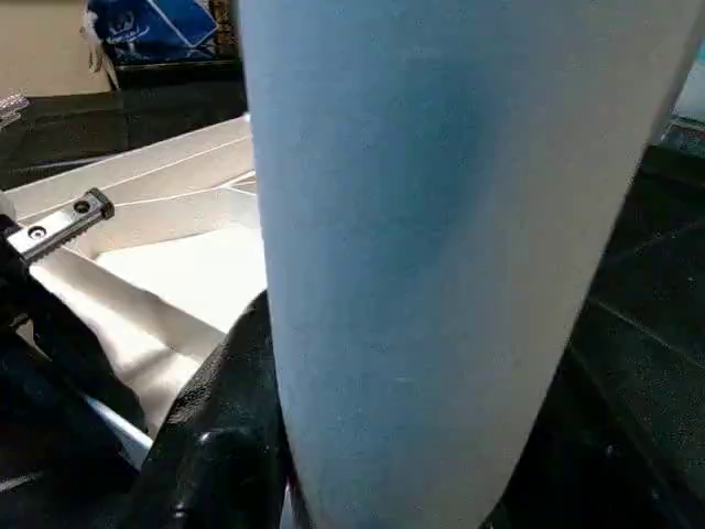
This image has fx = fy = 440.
camera range to the surface at x=429, y=377	58 mm.
d(the surface at x=429, y=377, the leg near x=441, y=219)	23 mm.
depth to the surface at x=636, y=398	176 mm.
